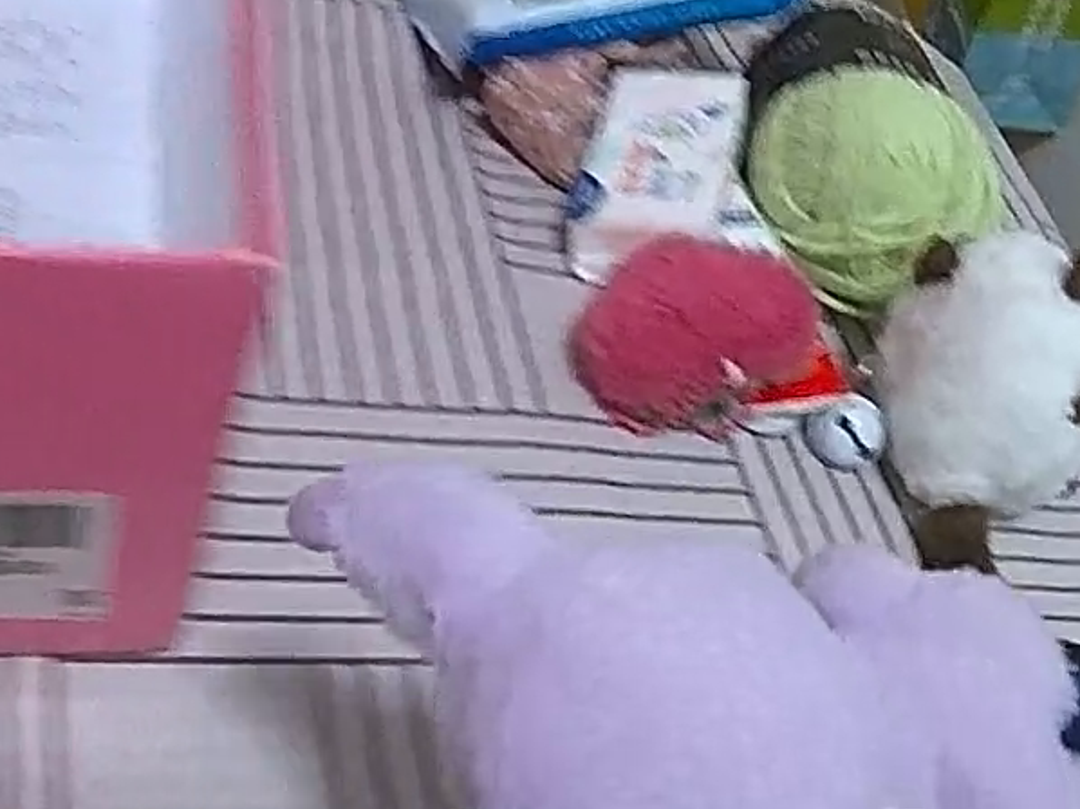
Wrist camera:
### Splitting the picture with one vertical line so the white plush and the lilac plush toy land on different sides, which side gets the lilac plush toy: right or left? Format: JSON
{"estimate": "left"}

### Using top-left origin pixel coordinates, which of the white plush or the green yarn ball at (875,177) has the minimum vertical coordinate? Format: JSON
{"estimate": "the green yarn ball"}

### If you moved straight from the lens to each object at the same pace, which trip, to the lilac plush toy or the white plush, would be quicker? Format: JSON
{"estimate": "the lilac plush toy"}

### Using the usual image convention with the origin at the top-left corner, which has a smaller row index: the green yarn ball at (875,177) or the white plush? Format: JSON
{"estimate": "the green yarn ball"}

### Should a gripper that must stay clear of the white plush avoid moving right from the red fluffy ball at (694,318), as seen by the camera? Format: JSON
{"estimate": "yes"}

